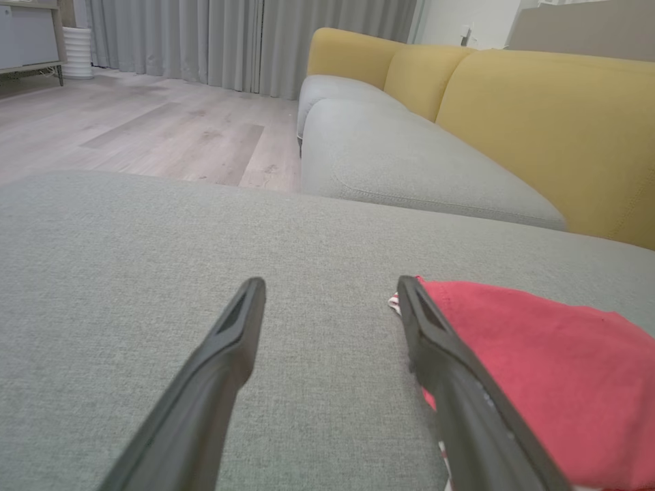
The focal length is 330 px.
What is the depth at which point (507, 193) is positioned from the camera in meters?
0.725

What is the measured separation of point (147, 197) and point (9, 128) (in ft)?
5.884

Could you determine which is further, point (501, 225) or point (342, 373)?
point (501, 225)

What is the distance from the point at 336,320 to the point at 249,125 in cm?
230.7

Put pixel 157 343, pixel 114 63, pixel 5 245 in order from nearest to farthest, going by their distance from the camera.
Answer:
pixel 157 343 < pixel 5 245 < pixel 114 63

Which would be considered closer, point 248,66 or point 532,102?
point 532,102

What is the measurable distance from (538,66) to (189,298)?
120.2cm

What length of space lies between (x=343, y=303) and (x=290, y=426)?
0.348ft

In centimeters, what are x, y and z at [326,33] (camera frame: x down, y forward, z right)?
(-160.7, 255.9, -0.8)

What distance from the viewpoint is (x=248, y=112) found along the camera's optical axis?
104.32 inches

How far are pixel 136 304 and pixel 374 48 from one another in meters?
2.843

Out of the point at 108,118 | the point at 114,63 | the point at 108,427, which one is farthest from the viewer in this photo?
the point at 114,63

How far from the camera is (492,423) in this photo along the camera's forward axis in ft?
0.193

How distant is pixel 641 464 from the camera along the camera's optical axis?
0.551 feet

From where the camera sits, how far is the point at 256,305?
91 mm

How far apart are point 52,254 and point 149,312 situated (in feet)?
0.379

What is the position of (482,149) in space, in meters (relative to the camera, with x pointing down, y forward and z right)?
(-0.344, 1.198, 0.555)

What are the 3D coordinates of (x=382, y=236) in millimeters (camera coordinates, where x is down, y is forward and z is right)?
(-9, 372, 61)

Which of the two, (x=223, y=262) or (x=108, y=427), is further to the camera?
(x=223, y=262)

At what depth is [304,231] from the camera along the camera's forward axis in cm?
35.5

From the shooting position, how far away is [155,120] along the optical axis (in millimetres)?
2014

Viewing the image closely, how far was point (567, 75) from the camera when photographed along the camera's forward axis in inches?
34.23

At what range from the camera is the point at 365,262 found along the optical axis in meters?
0.318
